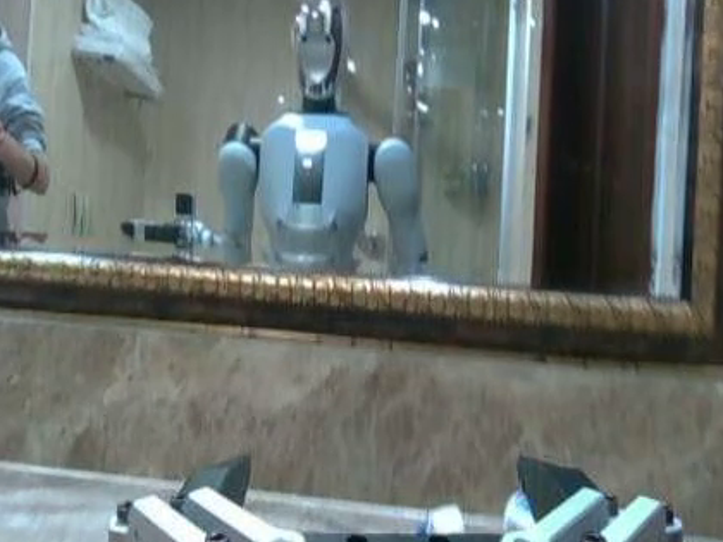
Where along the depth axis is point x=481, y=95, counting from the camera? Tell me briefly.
2.20m from the camera.
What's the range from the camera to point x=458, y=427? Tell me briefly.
Maybe 0.57m.
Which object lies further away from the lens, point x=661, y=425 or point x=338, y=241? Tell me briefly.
Farther: point x=338, y=241
